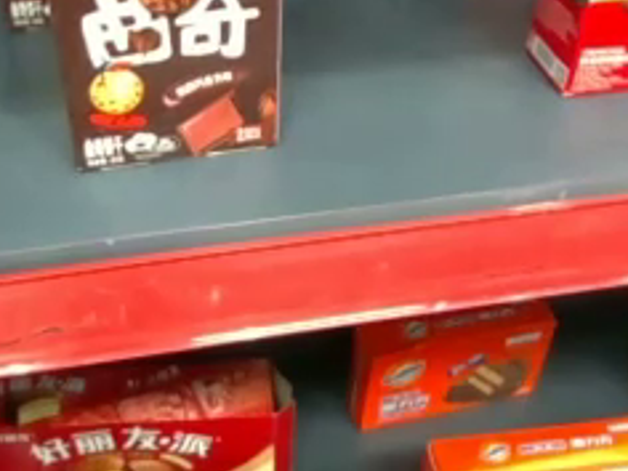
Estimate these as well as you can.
Query: camera to the point at (19, 214) distance pls
A) 35.1 cm B) 52.9 cm
Result: A
Query: camera to the point at (467, 17) distance pls
A) 75.9 cm B) 49.8 cm
Result: B
Query: camera to the point at (451, 416) distance pls
A) 159.6 cm B) 80.4 cm
Result: B
Query: camera to the point at (365, 421) distance pls
A) 115.3 cm B) 78.3 cm
Result: B
Query: camera to the point at (323, 352) distance pls
A) 38.6 cm B) 83.4 cm
Result: B
Query: camera to the point at (616, 22) distance pls
A) 88.6 cm B) 42.6 cm C) 20.5 cm D) 184.4 cm
Result: B
